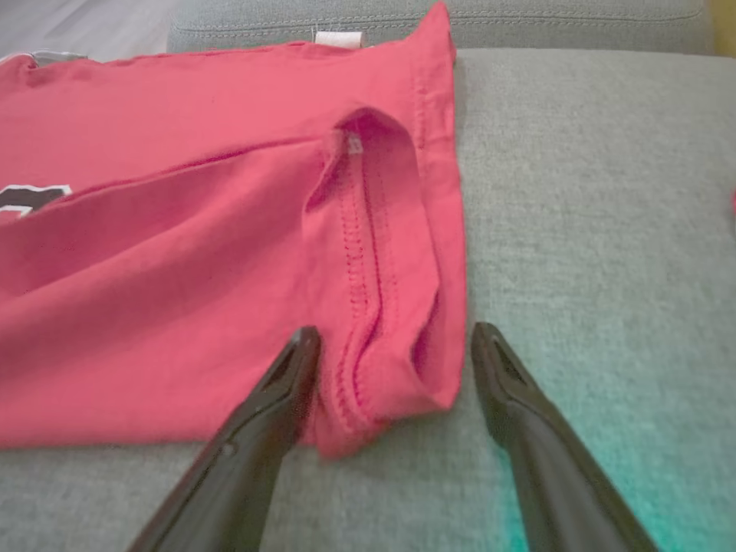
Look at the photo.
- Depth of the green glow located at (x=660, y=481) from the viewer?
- Roughly 74 millimeters.
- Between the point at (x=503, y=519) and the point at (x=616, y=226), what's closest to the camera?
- The point at (x=503, y=519).
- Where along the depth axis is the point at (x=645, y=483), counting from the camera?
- Roughly 74 millimeters.
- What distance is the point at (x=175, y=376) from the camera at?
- Roughly 99 millimeters.
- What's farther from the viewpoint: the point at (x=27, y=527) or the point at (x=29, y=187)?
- The point at (x=29, y=187).
